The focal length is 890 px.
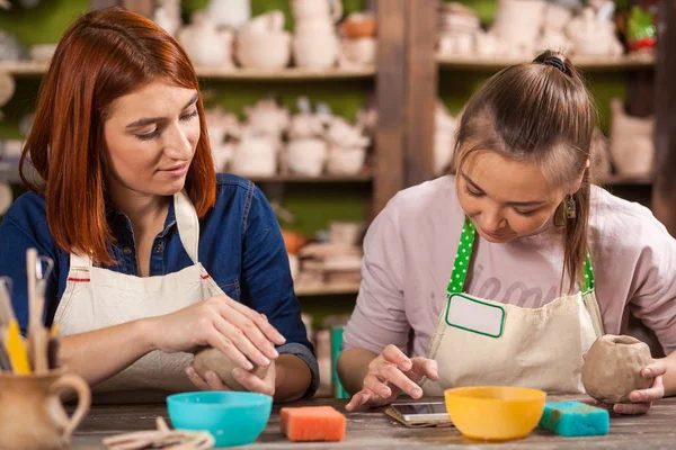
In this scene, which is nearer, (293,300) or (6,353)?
(6,353)

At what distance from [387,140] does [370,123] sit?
0.42ft

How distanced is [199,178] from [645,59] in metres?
2.55

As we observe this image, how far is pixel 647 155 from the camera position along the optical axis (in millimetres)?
3703

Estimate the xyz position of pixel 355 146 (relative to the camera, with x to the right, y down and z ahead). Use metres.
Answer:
(0.07, -0.32, 3.64)

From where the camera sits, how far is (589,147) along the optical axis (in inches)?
65.7

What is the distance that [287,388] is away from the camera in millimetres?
1585

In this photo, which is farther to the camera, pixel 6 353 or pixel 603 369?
pixel 603 369

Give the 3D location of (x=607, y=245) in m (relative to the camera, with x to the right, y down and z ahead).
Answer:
(0.54, 0.04, 1.78)

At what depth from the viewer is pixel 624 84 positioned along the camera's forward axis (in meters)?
4.07

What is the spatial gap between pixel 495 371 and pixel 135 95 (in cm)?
86

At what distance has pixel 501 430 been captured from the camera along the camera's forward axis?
1.18m

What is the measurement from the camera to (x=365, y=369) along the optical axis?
5.55 ft

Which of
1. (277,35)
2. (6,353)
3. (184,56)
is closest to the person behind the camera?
(6,353)

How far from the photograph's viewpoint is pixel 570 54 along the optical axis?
12.1 feet

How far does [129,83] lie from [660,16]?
2.75 metres

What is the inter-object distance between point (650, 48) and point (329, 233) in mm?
1554

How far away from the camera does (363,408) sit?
147 centimetres

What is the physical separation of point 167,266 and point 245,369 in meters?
0.49

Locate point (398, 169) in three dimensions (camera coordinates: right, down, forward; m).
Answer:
(0.24, -0.23, 3.61)

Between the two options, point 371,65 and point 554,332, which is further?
point 371,65

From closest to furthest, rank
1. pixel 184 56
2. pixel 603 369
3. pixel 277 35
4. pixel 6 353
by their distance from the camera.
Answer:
pixel 6 353
pixel 603 369
pixel 184 56
pixel 277 35

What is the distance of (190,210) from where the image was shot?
178cm
